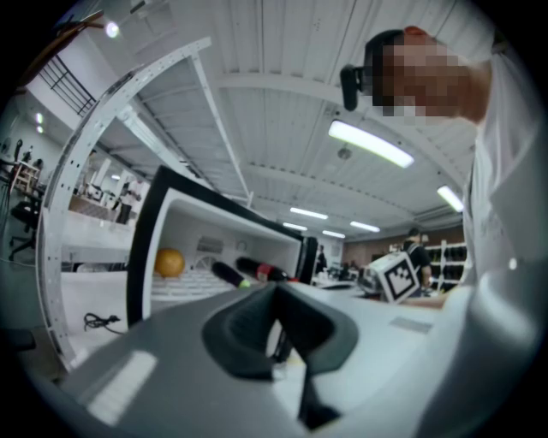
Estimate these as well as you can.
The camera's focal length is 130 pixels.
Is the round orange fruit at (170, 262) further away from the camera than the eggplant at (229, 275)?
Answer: No
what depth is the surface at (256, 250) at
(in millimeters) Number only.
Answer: 499
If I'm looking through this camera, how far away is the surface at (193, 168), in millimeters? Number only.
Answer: 1294
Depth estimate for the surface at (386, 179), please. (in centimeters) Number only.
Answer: 205.5
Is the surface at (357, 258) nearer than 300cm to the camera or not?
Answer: No
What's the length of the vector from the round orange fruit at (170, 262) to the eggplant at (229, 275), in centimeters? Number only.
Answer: 14.4
